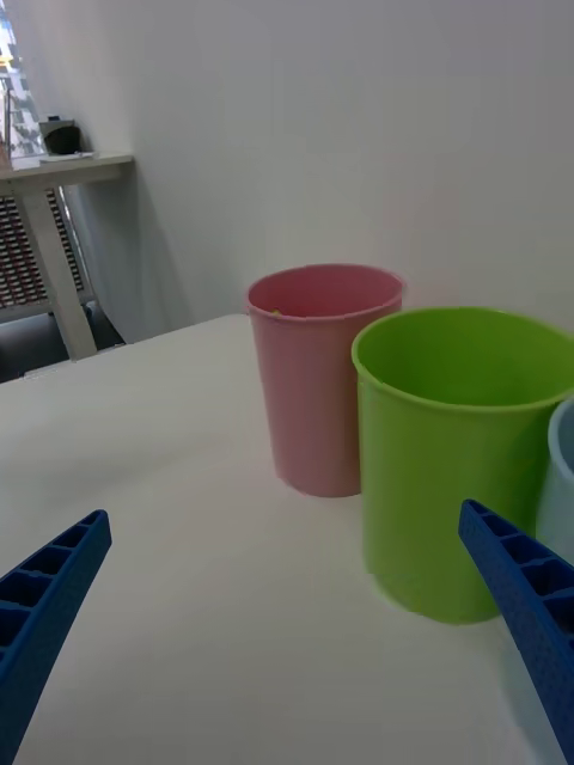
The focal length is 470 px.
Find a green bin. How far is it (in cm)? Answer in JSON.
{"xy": [460, 478], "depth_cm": 30.9}
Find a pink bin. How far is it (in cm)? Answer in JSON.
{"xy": [315, 384], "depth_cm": 45.6}
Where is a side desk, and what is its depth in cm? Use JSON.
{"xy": [60, 175], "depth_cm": 143.0}
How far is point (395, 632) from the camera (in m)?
0.390
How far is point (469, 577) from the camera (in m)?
0.357
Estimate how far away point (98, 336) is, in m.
2.983
